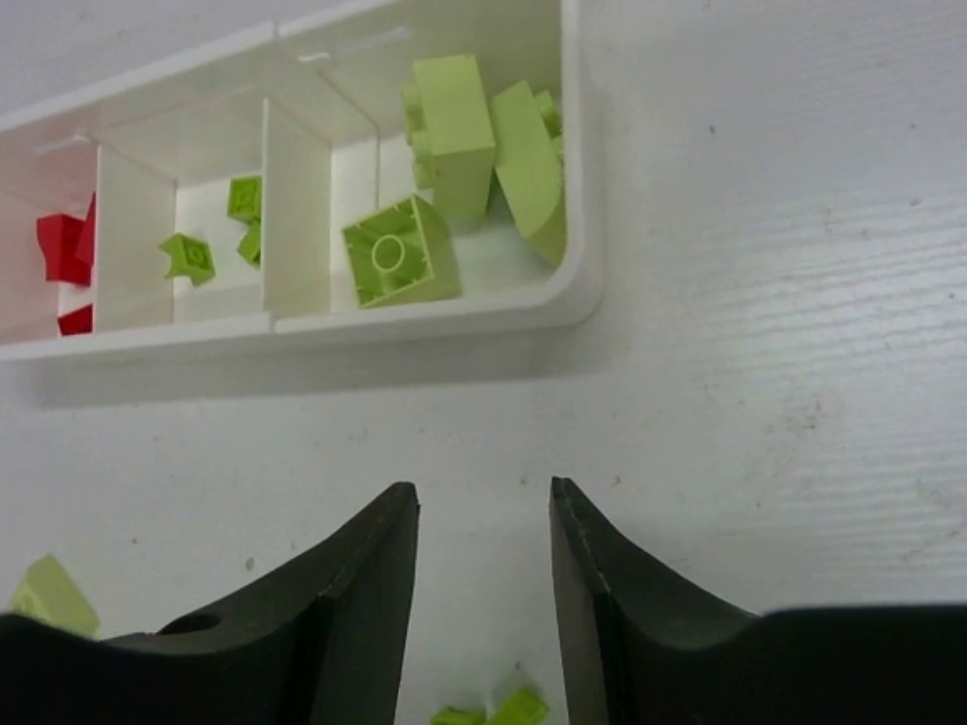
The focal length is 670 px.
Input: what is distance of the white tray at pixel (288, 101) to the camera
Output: 23.7 cm from the camera.
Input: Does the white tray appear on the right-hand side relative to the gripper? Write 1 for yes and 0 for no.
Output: 0
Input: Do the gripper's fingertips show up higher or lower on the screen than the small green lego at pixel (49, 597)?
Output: In the picture, the gripper's fingertips appear higher than the small green lego at pixel (49, 597).
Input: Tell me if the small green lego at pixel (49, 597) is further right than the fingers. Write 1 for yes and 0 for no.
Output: 0
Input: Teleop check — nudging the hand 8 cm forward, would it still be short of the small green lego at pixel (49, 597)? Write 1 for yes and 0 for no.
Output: 0
